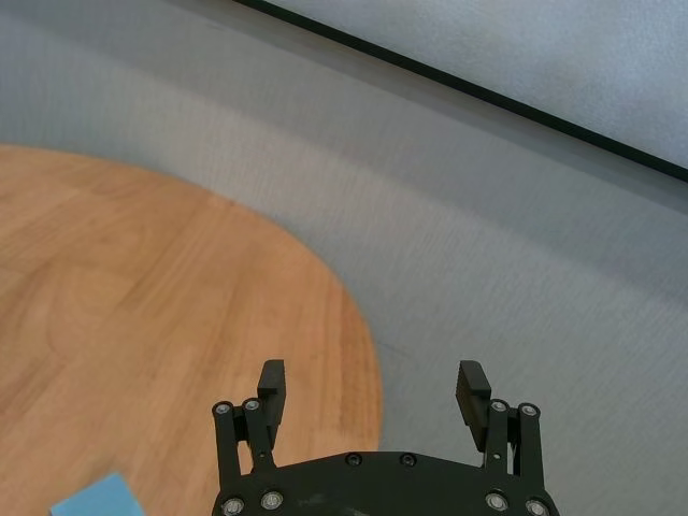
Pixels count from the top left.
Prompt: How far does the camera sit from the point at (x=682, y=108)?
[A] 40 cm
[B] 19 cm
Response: A

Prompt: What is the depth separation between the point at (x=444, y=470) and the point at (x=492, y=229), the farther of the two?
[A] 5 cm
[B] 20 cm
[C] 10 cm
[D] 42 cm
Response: D

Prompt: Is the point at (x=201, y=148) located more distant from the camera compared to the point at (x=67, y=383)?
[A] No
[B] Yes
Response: B

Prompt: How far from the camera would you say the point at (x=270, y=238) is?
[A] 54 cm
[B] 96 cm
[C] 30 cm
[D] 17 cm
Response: A

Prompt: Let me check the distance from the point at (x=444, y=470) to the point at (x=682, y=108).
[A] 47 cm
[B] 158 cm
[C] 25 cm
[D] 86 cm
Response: A

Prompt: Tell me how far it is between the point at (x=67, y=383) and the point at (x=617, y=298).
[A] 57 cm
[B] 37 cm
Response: A

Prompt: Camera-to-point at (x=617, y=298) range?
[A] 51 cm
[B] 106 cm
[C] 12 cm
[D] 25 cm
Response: A

